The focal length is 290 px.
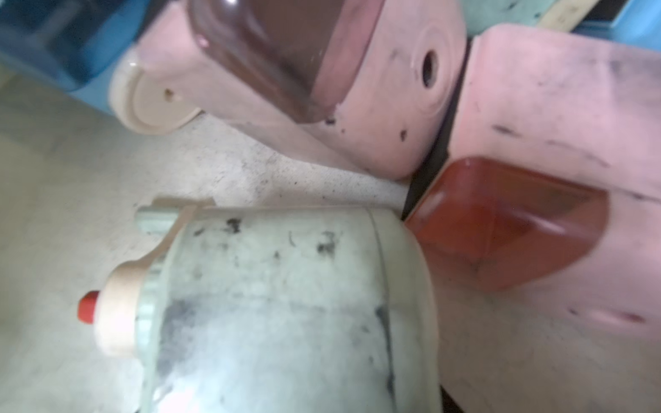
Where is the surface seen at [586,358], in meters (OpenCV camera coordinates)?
(0.091, 0.052, 0.111)

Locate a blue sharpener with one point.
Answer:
(23, 14)

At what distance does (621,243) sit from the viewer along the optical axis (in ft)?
0.226

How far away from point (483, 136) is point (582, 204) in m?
0.026

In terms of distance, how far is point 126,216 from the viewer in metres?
0.114

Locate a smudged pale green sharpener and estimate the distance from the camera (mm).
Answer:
[274,317], 58 mm

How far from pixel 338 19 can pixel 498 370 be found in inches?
4.66

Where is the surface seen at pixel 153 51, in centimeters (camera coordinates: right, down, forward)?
(-4.1, -3.3, 6.2)

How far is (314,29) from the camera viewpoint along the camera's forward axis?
0.201 feet

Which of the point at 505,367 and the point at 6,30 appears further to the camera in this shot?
the point at 505,367

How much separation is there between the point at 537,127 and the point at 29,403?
18.2 centimetres

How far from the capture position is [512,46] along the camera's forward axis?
3.49 inches

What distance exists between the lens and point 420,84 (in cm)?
8.3

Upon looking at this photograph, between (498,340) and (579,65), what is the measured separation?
0.086 m

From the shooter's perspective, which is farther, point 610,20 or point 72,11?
point 610,20

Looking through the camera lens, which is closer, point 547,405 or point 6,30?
point 6,30

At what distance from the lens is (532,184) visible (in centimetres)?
7.4

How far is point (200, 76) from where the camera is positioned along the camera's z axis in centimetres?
6.4

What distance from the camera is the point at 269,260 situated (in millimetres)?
62
